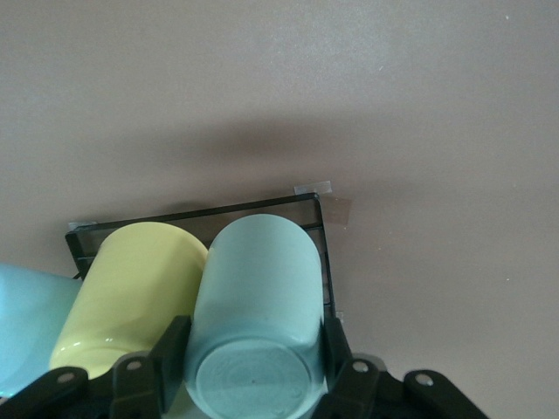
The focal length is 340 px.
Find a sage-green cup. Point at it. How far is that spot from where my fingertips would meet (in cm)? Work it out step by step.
Where the fingertips would meet: pixel (259, 333), depth ≈ 16.4 cm
Sage-green cup: pixel (257, 314), depth ≈ 12.6 cm
Forward = object depth − fingertip depth = 12.6 − 16.4 = -3.8 cm
Right of the fingertips ≈ 0.2 cm
Down from the fingertips ≈ -2.1 cm
Total distance = √(forward² + right² + down²) = √((-3.8)² + 0.2² + (-2.1)²) = 4.3 cm
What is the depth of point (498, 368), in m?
0.339
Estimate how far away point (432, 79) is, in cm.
25.0
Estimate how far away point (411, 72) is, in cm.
24.9
